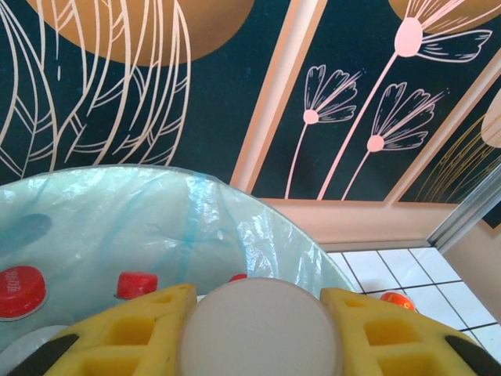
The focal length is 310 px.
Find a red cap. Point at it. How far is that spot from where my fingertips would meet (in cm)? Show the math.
Where the fingertips would meet: pixel (253, 302), depth ≈ 9.4 cm
Red cap: pixel (23, 291), depth ≈ 19.6 cm
Ahead = object depth - fingertip depth = 19.6 - 9.4 = 10.2 cm
Right of the fingertips ≈ -14.6 cm
Down from the fingertips ≈ 3.1 cm
Distance = √(ahead² + right² + down²) = √(10.2² + (-14.6)² + 3.1²) = 18.1 cm
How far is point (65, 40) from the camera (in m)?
0.306
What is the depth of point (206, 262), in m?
0.254
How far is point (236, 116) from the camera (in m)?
0.418
